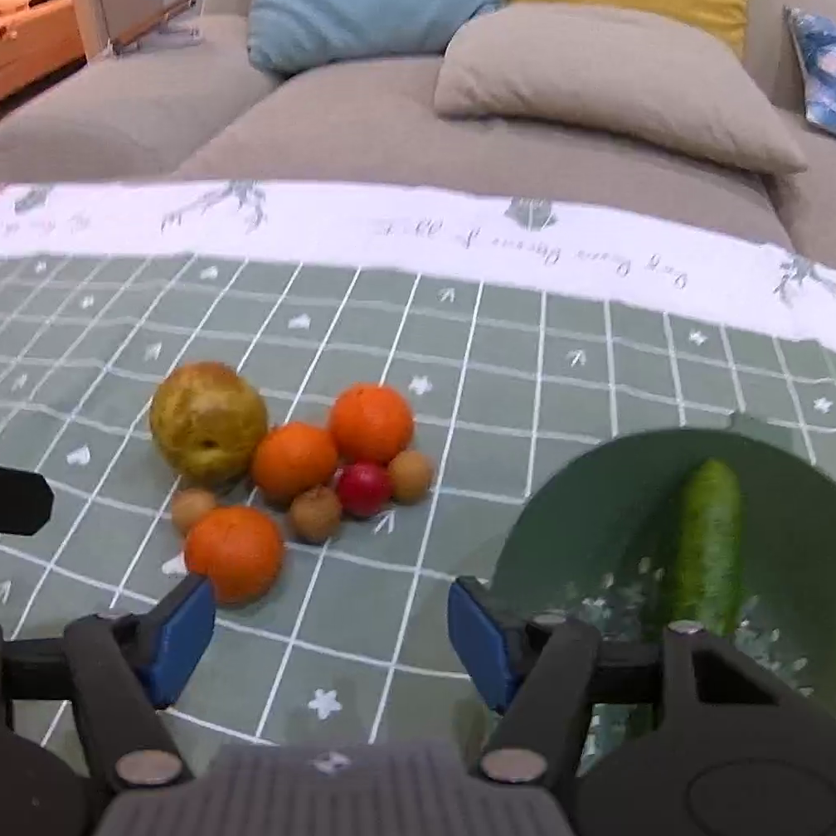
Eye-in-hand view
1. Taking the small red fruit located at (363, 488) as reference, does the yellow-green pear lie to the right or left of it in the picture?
left
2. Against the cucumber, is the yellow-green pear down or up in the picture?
up
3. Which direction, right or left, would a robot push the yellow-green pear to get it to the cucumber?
right
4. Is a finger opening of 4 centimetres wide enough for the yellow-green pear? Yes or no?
no
